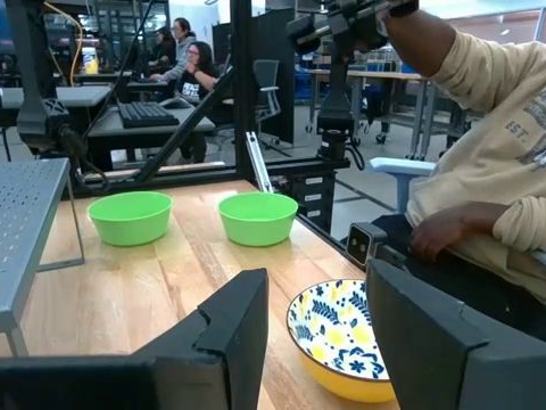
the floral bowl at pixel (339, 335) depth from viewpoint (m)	0.334
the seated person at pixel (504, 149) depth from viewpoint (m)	0.605
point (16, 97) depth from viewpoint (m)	1.032
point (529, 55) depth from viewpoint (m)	0.607
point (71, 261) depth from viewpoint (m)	0.477
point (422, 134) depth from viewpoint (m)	3.228
